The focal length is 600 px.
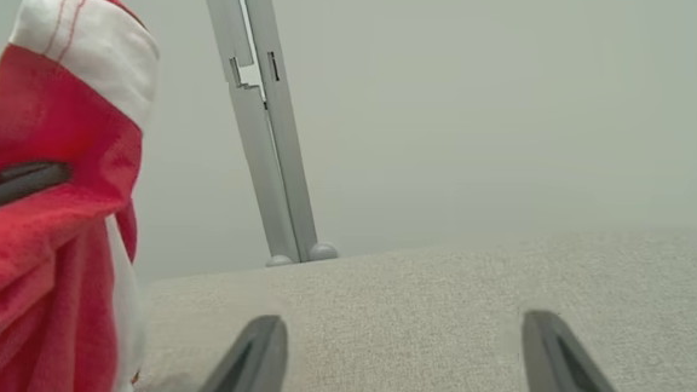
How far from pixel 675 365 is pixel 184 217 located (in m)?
0.622

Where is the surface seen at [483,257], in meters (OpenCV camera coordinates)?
(0.104, 0.047, 0.448)

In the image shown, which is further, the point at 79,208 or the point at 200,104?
the point at 200,104

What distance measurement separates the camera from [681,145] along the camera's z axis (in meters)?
0.749

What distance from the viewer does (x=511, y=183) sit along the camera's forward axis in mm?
768

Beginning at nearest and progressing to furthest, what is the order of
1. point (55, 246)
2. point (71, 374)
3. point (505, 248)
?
point (55, 246) → point (71, 374) → point (505, 248)

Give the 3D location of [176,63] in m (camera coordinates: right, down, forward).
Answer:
(-0.195, -0.149, 0.719)

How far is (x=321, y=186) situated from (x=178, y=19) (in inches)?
9.86

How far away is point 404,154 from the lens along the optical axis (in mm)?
760

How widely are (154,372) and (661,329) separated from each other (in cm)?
30.4

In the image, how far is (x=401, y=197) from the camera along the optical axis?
77.9cm

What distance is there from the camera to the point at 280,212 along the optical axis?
783mm

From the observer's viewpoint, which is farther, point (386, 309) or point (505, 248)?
point (505, 248)

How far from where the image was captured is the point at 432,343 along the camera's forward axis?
34.2 cm

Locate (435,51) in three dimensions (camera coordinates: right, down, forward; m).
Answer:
(0.103, -0.166, 0.718)

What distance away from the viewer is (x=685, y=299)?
1.185 ft

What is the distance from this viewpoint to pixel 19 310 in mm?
235

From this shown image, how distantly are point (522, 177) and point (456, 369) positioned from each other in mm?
494

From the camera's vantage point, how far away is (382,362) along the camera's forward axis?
0.331m

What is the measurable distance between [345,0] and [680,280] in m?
0.477

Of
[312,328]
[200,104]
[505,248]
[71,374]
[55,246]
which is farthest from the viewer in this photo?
[200,104]

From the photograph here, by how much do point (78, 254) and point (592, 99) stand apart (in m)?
0.642
